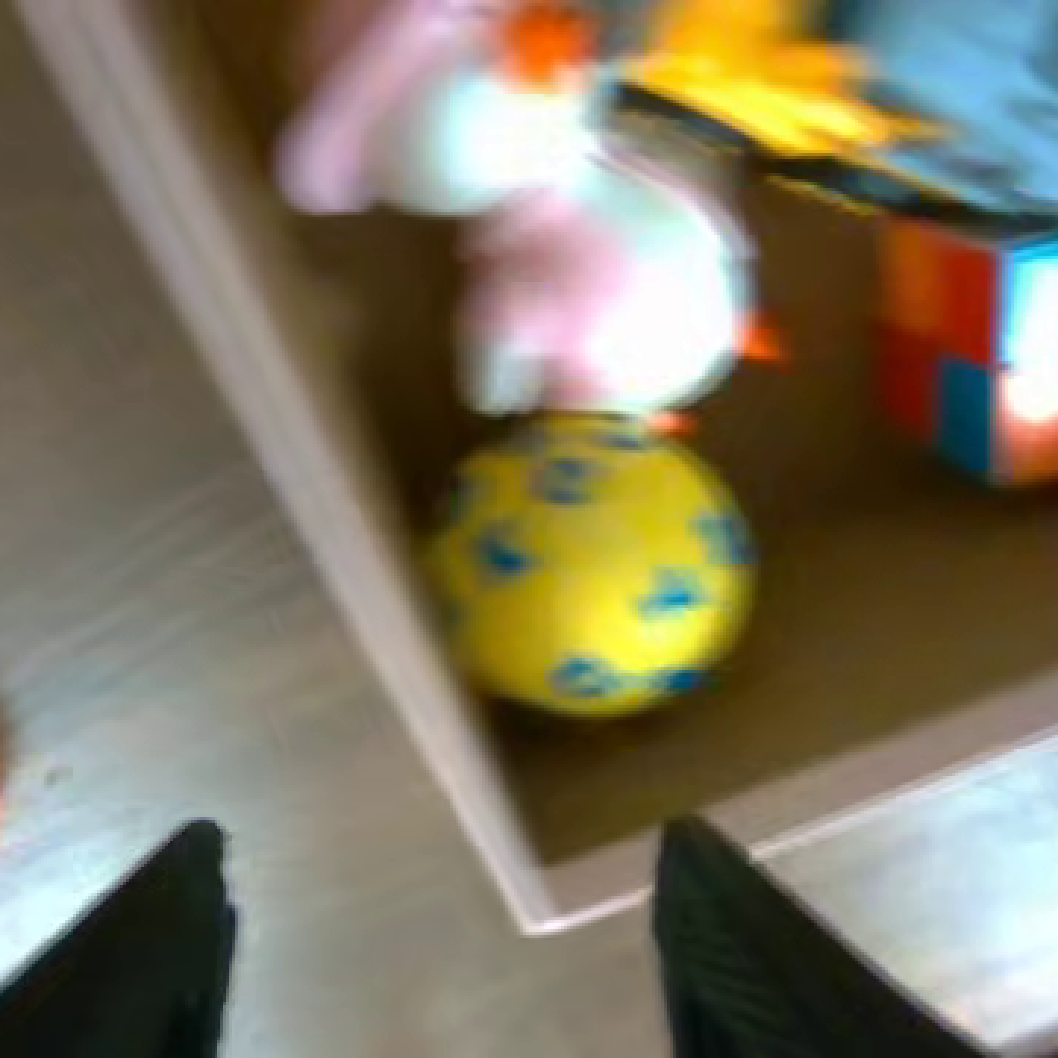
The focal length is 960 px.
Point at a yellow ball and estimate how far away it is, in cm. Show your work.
Position in the image: (589, 559)
Edge pixels: (446, 512), (739, 625)
Span in pixels = √((739 - 446)² + (625 - 512)²) = 314 px
True span ≈ 6.4 cm
Distance from the camera = focal length · true span / span in pixels = 960 · 6.4 / 314 = 19.6 cm
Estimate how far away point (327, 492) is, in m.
0.14
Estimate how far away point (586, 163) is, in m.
0.18
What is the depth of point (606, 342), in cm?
18.5
